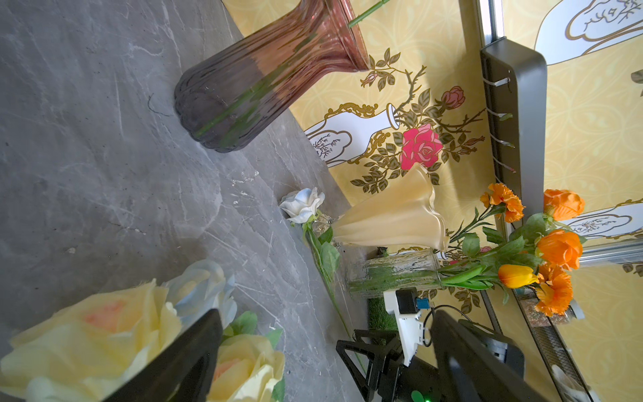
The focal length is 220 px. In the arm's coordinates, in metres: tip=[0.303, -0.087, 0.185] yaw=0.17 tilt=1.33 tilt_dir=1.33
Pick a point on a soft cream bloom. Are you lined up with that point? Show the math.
Soft cream bloom: pixel (87, 330)
Spot straight below the gripper: (125, 342)
Error right in the picture ~ -0.047 m
Error up in the picture ~ 0.000 m
Picture right, in the arm's axes = (cos(yaw), sin(yaw)) = (cos(0.17), sin(0.17)) = (0.986, 0.169)
Picture up, in the arm's axes = (-sin(yaw), cos(yaw)) = (-0.169, 0.986)
Move = error right * picture right + error up * picture up = -0.047 * (0.986, 0.169) + 0.000 * (-0.169, 0.986) = (-0.046, -0.008) m
Goal = tip + move = (0.303, -0.087) + (-0.046, -0.008) = (0.257, -0.095) m
Distance to move = sqrt((-0.046)**2 + (-0.008)**2) = 0.047 m
Lined up (within 0.02 m)? 0.047 >= 0.02, so no
